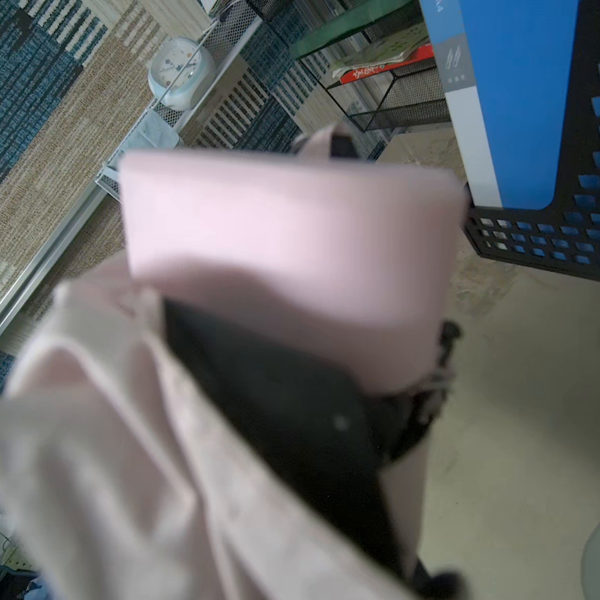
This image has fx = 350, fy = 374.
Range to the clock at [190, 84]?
54 centimeters from the camera.

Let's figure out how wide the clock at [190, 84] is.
10 centimeters

